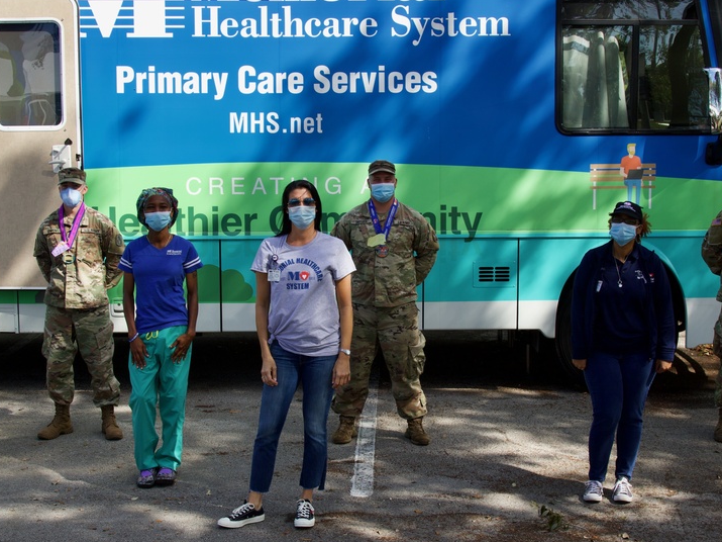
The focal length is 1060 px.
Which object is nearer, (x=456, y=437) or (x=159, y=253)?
(x=159, y=253)

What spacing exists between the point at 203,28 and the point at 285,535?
390 centimetres

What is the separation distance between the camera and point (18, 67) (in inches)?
295

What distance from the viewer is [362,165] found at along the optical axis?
7649 mm

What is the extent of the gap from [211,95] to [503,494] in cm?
355

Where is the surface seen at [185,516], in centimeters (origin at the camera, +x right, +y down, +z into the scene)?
(-91, 126, 541)

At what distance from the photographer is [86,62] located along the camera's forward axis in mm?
7485

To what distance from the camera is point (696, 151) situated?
7.78 metres

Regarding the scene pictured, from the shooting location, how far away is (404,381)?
665 cm

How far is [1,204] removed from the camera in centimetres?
748

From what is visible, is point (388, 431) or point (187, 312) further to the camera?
point (388, 431)

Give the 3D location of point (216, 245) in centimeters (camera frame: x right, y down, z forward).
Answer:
(-105, -19, 765)

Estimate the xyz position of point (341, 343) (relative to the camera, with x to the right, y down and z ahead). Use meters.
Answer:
(-0.09, 0.36, 5.22)

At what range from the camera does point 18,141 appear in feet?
24.5

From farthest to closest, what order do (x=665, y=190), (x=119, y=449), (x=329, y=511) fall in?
1. (x=665, y=190)
2. (x=119, y=449)
3. (x=329, y=511)

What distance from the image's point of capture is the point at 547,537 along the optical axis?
520 centimetres

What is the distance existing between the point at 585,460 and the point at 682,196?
2.36 meters

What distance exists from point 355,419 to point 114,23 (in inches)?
128

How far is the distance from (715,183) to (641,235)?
92.6 inches

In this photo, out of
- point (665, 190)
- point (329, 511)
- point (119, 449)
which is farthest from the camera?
point (665, 190)

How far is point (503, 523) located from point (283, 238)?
5.99 feet

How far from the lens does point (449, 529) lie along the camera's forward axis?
5.28 m

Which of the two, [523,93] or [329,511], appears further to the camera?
[523,93]
